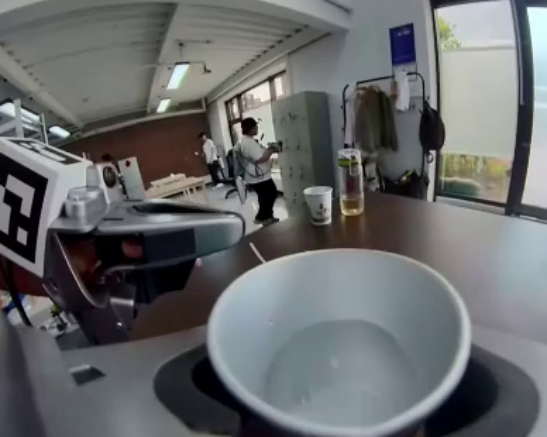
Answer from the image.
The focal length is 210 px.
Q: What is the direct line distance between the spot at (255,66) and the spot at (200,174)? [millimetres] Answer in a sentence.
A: From the spot at (255,66) to the spot at (200,174) it is 3916 millimetres.
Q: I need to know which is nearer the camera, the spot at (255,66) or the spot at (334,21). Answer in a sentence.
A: Of the spot at (255,66) and the spot at (334,21), the lower depth value goes to the spot at (334,21).
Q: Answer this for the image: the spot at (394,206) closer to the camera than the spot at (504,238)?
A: nope
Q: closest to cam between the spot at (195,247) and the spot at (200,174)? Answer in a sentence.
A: Between the spot at (195,247) and the spot at (200,174), the one that comes first in depth is the spot at (195,247).
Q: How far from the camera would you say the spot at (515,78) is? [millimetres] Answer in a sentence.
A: The image puts the spot at (515,78) at a depth of 957 millimetres.
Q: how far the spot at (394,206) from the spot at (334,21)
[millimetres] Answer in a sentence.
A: The straight-line distance between the spot at (394,206) and the spot at (334,21) is 2827 millimetres.
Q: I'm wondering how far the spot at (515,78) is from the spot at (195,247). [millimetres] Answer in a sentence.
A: The spot at (515,78) lies at a distance from the spot at (195,247) of about 2852 millimetres.
